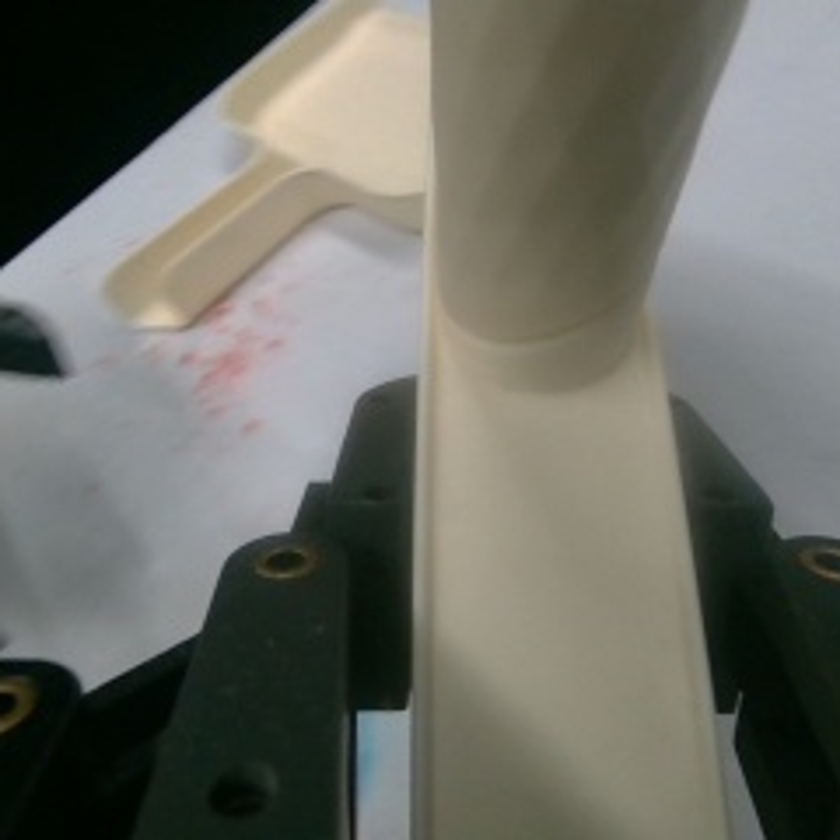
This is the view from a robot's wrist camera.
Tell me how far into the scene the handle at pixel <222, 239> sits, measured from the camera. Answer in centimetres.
26.1 cm
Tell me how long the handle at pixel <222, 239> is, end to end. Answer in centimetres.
8.4 cm
